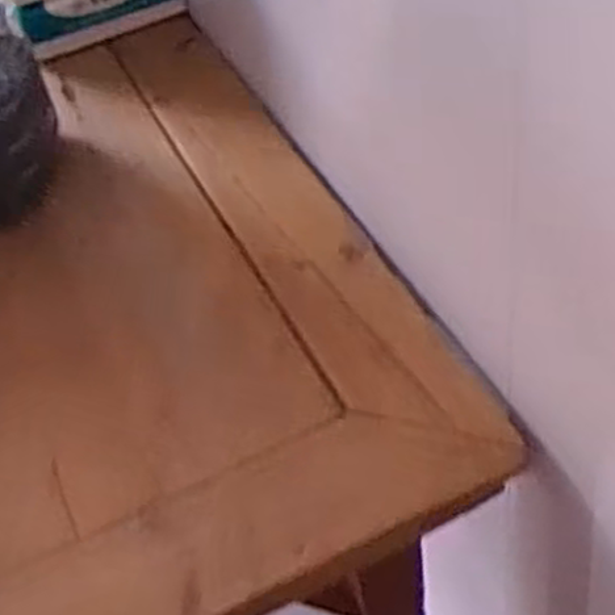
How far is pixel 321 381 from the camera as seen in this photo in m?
0.634

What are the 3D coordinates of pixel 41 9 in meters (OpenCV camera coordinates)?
(-0.242, -0.271, 0.899)

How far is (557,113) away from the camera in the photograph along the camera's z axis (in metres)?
0.777

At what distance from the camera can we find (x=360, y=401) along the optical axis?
0.623 m

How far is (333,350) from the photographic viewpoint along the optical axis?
65.0 cm

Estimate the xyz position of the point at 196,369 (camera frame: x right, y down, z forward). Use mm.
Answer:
(-73, 41, 653)

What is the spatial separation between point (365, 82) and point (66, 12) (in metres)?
0.287

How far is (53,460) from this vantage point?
0.627 metres

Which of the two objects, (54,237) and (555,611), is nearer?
(54,237)

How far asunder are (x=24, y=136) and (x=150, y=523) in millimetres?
362

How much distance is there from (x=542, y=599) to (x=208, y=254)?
1.568 ft

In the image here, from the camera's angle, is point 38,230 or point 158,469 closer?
point 158,469

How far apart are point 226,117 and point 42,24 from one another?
0.210m

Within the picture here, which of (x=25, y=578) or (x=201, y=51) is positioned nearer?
(x=25, y=578)

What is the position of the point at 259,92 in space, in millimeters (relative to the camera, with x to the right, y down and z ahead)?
(-42, -187, 859)

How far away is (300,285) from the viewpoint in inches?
26.92

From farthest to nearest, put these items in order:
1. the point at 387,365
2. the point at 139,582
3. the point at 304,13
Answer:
the point at 304,13
the point at 387,365
the point at 139,582

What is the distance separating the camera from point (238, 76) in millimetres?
880

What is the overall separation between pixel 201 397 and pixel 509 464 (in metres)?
0.198

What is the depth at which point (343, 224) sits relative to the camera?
717 mm

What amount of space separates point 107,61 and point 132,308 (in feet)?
1.103

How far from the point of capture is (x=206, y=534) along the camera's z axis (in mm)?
569

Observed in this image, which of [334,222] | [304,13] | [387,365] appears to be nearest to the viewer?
[387,365]
